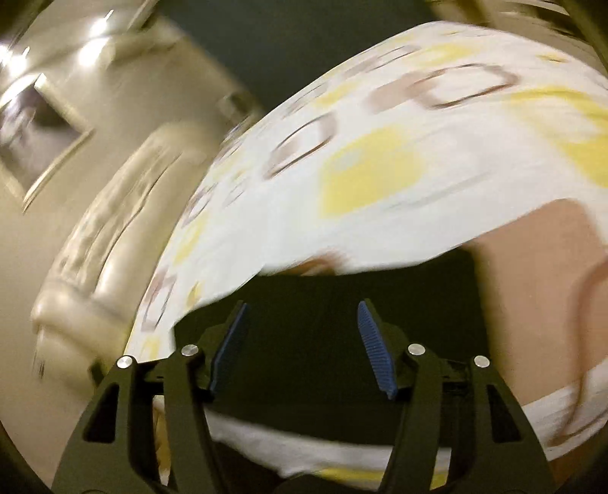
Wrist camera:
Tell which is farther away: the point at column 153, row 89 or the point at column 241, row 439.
The point at column 153, row 89
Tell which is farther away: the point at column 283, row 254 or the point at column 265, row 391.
The point at column 283, row 254
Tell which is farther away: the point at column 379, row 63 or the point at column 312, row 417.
The point at column 379, row 63
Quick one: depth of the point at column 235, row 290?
421 mm
